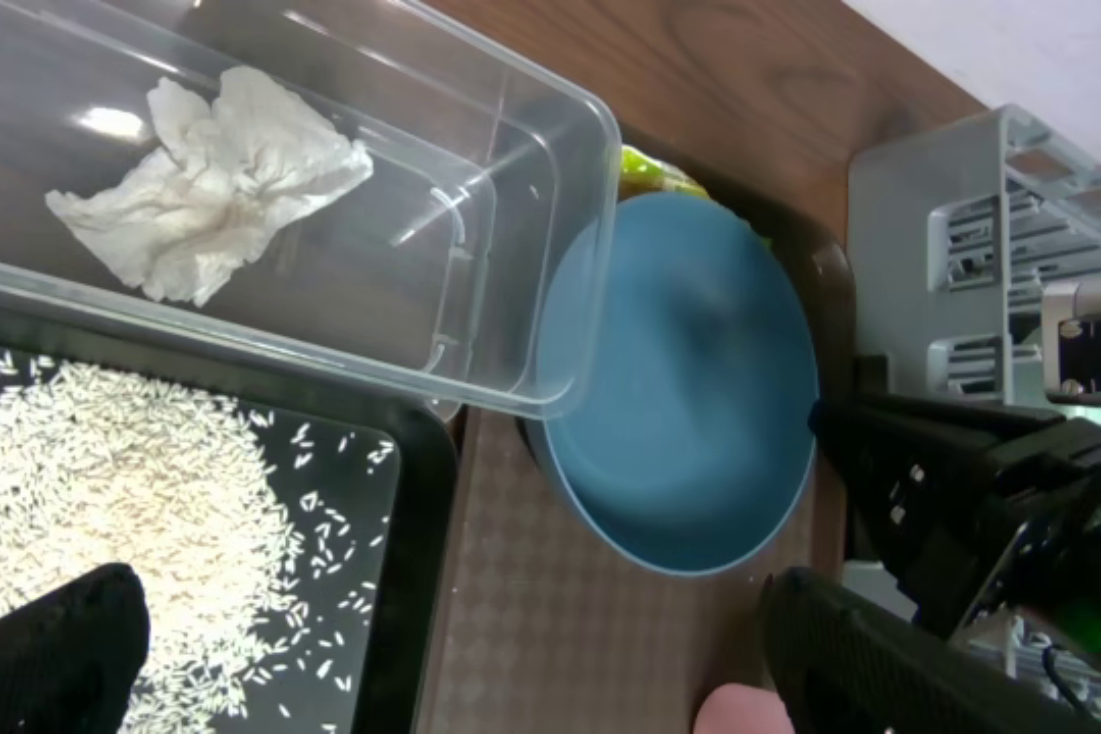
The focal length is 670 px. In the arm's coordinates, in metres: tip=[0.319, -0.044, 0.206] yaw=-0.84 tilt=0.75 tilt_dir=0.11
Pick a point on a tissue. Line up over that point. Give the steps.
Tissue: at (251, 164)
Spot straight below the gripper: (213, 503)
Gap right in the image ~ 0.003 m
Gap up in the image ~ 0.138 m
Image right, in the arm's axes = (cos(yaw), sin(yaw)) = (cos(-0.84), sin(-0.84)) = (0.667, -0.745)
Image up, in the arm's axes = (-sin(yaw), cos(yaw)) = (0.745, 0.667)
Move = gap right * image right + gap up * image up = 0.003 * (0.667, -0.745) + 0.138 * (0.745, 0.667) = (0.105, 0.090) m
Goal = tip + move = (0.319, -0.044) + (0.105, 0.090) = (0.424, 0.046) m
Length of the move = sqrt(0.105**2 + 0.090**2) = 0.138 m
Lined up before moving (within 0.02 m)? 0.138 >= 0.02, so no
